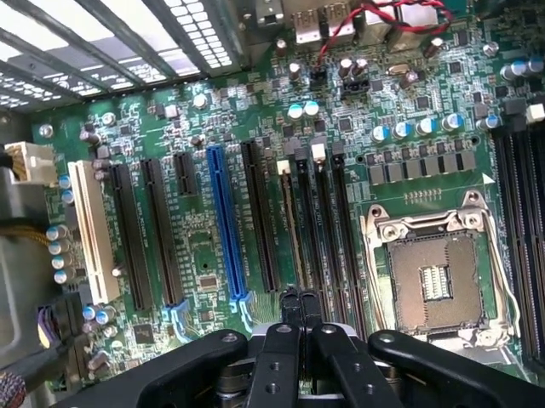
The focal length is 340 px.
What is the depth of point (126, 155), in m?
0.207
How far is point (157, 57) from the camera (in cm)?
16.7
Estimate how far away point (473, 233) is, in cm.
19.1
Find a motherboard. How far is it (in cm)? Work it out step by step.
Pixel: (339, 178)
Edge pixels: (45, 193), (499, 191)
Span in the image = √((499 − 45)² + (193 − 191)²) = 454 px
Real span ≈ 27.7 cm
Distance = focal length × real span ÷ span in the image = 340 × 27.7 ÷ 454 = 20.7 cm
